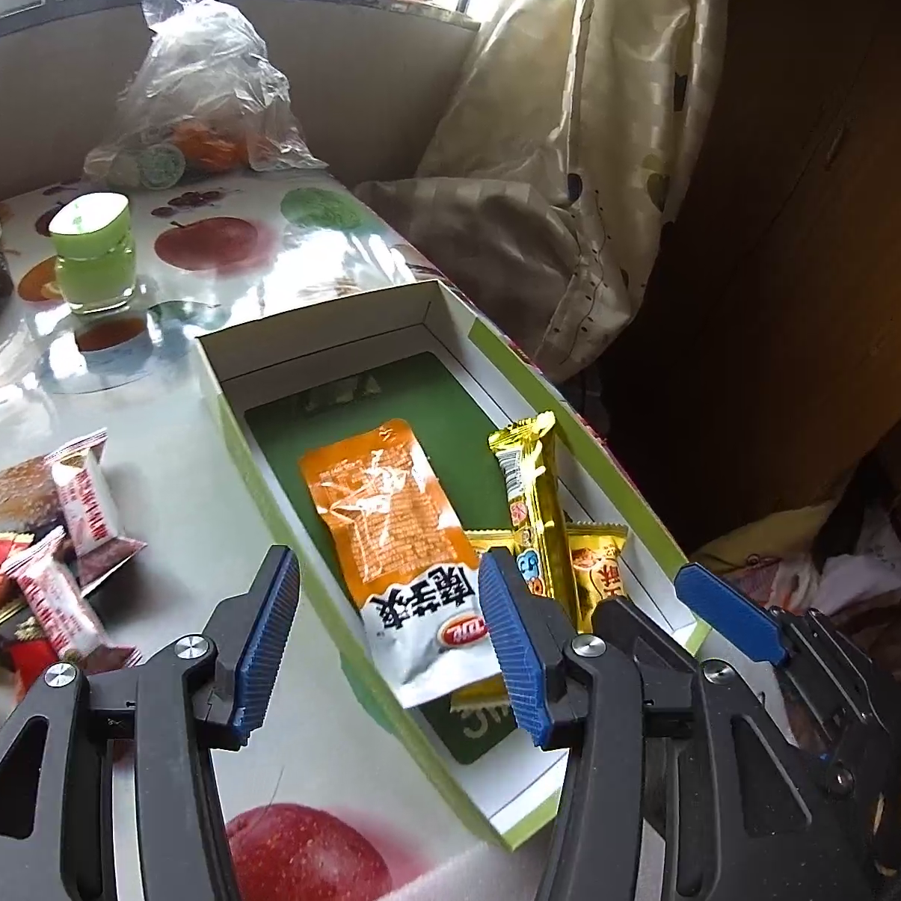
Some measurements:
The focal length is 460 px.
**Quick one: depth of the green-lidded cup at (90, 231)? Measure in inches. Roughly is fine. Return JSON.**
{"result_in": 8}

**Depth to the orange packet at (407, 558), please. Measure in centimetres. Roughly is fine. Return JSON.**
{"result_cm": 17}

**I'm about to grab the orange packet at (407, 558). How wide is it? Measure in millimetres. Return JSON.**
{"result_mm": 51}

